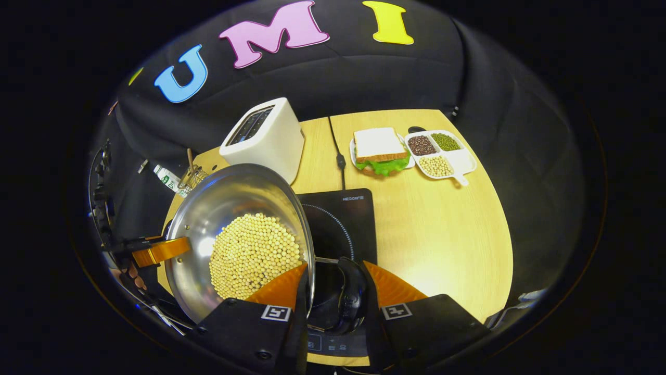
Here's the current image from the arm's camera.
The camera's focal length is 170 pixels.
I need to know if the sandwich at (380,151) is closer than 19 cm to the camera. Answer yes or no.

No.

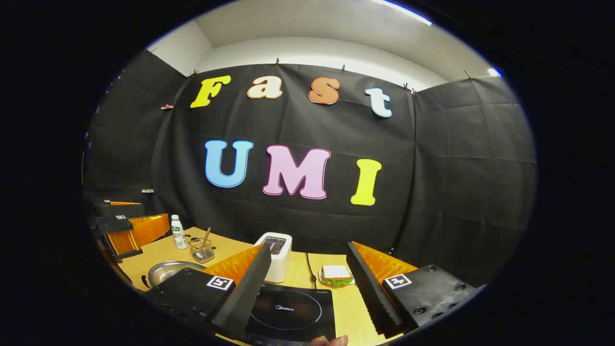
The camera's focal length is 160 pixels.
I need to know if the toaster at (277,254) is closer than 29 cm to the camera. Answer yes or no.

No.

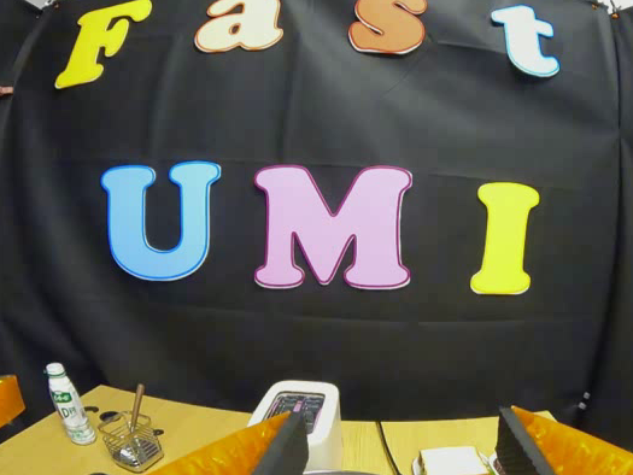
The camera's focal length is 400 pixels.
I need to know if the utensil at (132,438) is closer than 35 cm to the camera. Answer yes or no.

No.

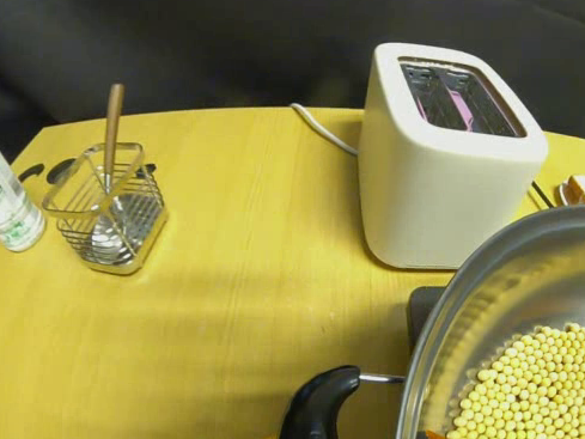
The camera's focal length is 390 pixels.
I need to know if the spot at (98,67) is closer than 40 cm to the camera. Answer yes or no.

No.

